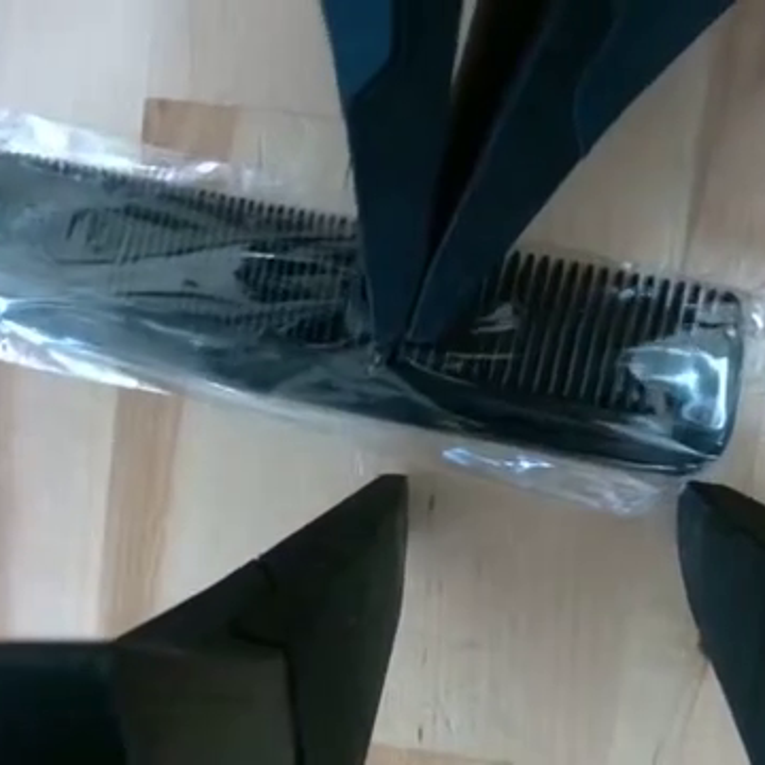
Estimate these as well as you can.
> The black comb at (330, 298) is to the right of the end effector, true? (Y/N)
N
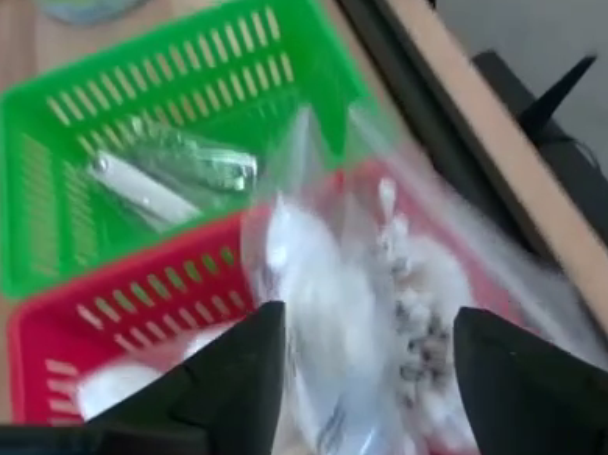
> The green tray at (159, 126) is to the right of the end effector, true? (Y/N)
N
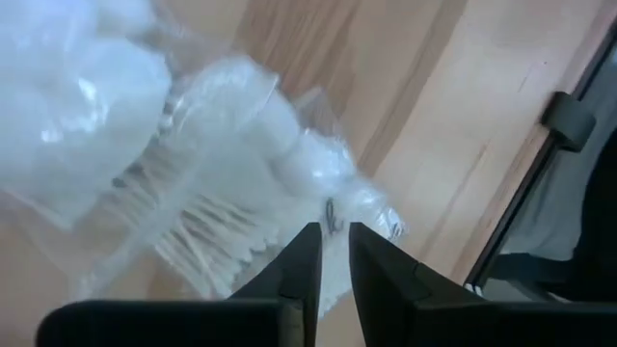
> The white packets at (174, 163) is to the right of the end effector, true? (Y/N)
N
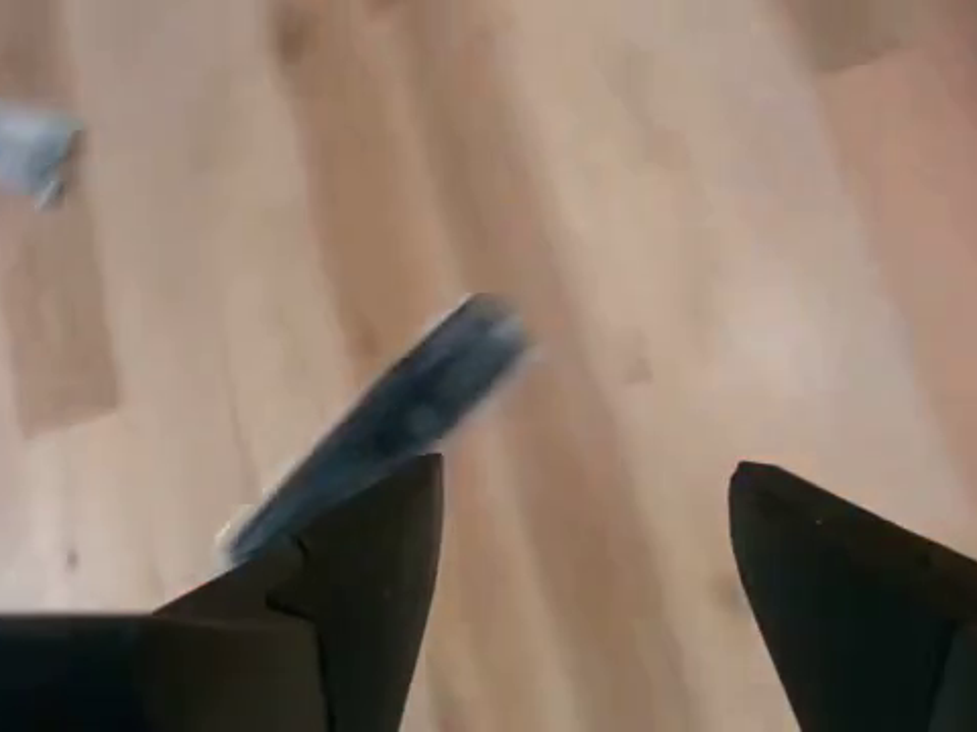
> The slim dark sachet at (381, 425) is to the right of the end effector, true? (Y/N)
N
